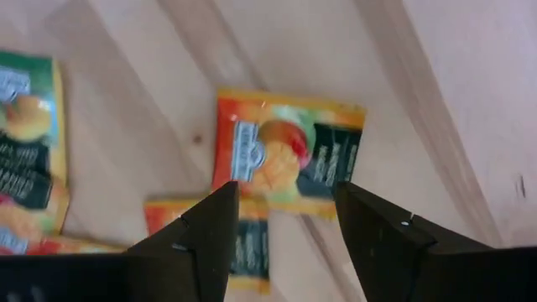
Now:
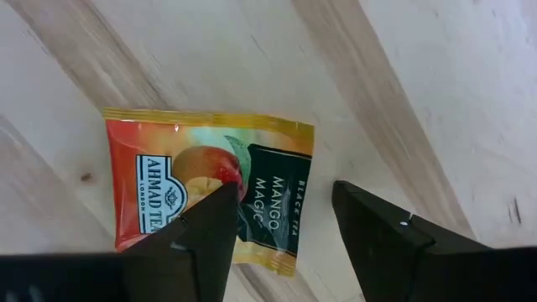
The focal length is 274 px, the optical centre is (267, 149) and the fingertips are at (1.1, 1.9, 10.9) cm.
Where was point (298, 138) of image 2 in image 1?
[353, 118]
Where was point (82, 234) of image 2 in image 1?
[187, 181]
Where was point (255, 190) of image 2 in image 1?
[319, 154]
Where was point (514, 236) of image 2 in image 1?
[520, 209]
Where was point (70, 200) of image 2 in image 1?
[182, 153]
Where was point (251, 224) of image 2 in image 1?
[313, 181]
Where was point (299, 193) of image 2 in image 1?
[352, 156]
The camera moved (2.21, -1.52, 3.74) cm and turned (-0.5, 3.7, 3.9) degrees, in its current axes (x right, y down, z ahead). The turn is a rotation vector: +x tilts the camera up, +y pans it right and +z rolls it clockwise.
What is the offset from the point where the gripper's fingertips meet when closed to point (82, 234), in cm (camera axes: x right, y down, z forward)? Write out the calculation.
Match in image 1: (187, 181)
Lens distortion: small
Corrected for the turn = (187, 181) rotated by (0.5, -3.7, -3.9) degrees = (170, 185)
Disparity in x = 170 − 82 = 88 px
Pixels from centre = 170 − 267 = -97 px
Depth = (focal length × move right − pixels from centre × move ahead) / disparity = (274 × 2.21 − (-97) × 3.74) / 88 = (605.54 − (-362.78)) / 88 = 968.32 / 88 = 11.0 cm
Right of the camera = (x − centre x) × depth / focal length = (82 − 267) × 11.0 / 274 = -7.4 cm
Down from the camera = (y − centre y) × depth / focal length = (234 − 149) × 11.0 / 274 = 3.4 cm
Offset = (right, down, depth) − fingertips = (-7.4, 3.4, 11.0) − (1.1, 1.9, 10.9) = (-8.5, 1.5, 0.1) cm
If I closed now, would that point be between the fingertips? no
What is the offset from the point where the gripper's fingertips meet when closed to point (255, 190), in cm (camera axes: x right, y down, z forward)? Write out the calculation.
Match in image 1: (319, 154)
Lens distortion: small
Corrected for the turn = (319, 154) rotated by (0.5, -3.7, -3.9) degrees = (301, 149)
Disparity in x = 301 − 255 = 46 px
Pixels from centre = 301 − 267 = 34 px
Depth = (focal length × move right − pixels from centre × move ahead) / disparity = (274 × 2.21 − 34 × 3.74) / 46 = (605.54 − 127.16) / 46 = 478.38 / 46 = 10.4 cm
Right of the camera = (x − centre x) × depth / focal length = (255 − 267) × 10.4 / 274 = -0.5 cm
Down from the camera = (y − centre y) × depth / focal length = (190 − 149) × 10.4 / 274 = 1.6 cm
Offset = (right, down, depth) − fingertips = (-0.5, 1.6, 10.4) − (1.1, 1.9, 10.9) = (-1.6, -0.3, -0.5) cm
If I closed now, would that point be between the fingertips? yes
